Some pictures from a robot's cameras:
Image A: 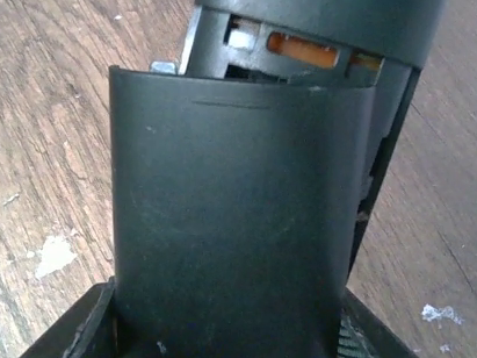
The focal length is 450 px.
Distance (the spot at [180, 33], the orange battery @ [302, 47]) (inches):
8.5
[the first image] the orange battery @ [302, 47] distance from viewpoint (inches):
2.8
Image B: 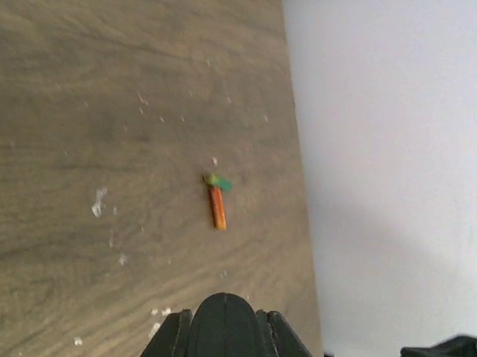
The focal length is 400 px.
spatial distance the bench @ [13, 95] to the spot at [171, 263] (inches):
7.2
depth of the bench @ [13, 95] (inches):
8.6
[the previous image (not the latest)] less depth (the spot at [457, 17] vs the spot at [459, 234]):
spot at [459, 234]
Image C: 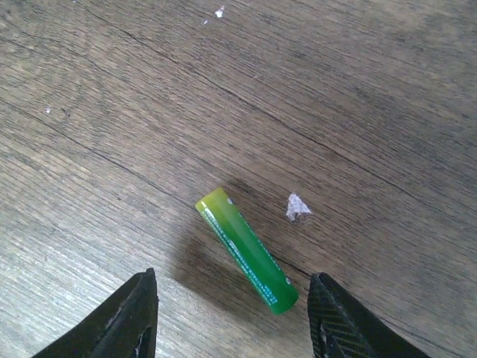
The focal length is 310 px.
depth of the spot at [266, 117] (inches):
4.0
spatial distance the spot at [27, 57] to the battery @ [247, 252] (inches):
4.1
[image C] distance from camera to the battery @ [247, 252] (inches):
3.8
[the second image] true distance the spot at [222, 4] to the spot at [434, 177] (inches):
17.6
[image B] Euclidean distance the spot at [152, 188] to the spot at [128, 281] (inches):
3.0
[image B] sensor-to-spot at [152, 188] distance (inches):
12.7
